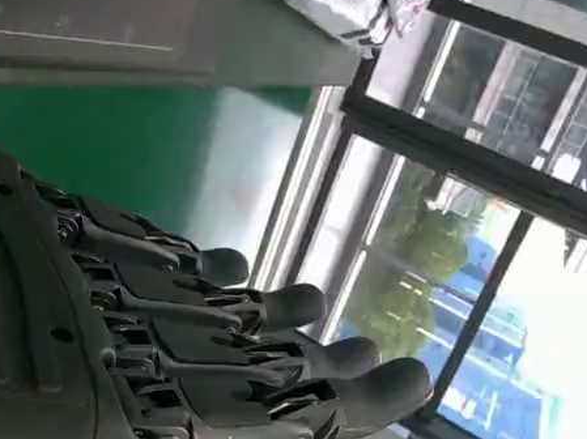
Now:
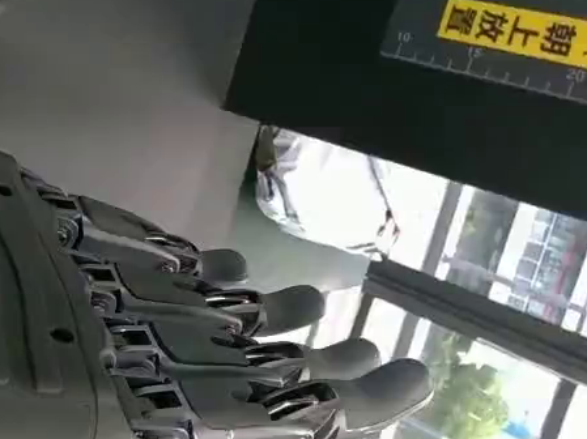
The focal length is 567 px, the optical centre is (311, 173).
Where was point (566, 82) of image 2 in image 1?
out of view
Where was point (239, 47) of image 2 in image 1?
out of view
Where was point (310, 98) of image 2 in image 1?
out of view
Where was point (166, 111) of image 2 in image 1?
out of view
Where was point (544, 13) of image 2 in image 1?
out of view
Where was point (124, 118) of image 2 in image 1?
out of view
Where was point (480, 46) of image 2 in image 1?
out of view
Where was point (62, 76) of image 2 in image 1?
out of view
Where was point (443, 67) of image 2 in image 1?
out of view
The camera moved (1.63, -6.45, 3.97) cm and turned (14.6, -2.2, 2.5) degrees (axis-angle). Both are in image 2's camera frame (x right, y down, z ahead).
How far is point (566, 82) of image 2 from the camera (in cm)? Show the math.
Match in image 1: out of view, so can't triangulate
Depth by eye ≈ 25.5 cm
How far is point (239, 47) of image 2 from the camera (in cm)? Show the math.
Match in image 1: out of view, so can't triangulate
Depth by eye ≈ 34.2 cm
